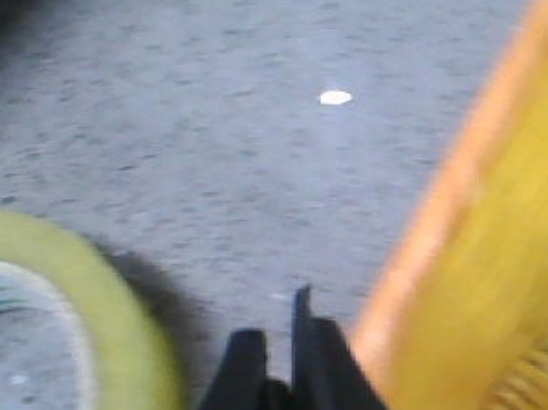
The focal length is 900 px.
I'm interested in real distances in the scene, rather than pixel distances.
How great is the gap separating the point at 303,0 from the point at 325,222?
86 millimetres

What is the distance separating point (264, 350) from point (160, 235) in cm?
19.8

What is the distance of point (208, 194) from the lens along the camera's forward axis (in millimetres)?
303

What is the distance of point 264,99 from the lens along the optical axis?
31.3 cm

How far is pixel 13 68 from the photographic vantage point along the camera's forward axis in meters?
0.33

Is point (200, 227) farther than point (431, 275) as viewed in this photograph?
Yes

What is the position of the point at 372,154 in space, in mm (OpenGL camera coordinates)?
(33, 17, -302)

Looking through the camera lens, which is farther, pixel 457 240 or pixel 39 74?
pixel 39 74

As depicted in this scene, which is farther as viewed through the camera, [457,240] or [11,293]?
[11,293]

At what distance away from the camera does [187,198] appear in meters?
0.30

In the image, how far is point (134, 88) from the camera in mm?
319

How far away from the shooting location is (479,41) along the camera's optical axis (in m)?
0.31

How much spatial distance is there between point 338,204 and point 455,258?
0.07 meters

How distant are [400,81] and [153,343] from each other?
0.13 meters

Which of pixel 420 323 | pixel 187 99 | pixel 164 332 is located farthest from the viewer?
pixel 187 99

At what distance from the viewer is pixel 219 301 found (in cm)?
29.1

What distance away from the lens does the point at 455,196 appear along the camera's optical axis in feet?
0.74

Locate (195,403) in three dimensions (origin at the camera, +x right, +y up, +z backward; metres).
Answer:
(-0.024, -0.061, -0.281)

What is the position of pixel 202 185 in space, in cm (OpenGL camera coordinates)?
(-2.4, 0.7, -30.4)

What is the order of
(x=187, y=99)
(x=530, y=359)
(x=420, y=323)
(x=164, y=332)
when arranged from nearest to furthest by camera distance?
1. (x=420, y=323)
2. (x=530, y=359)
3. (x=164, y=332)
4. (x=187, y=99)

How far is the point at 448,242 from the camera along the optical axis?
22.6cm

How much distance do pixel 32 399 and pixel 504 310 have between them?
14.7cm

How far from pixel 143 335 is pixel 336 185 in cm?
9.0
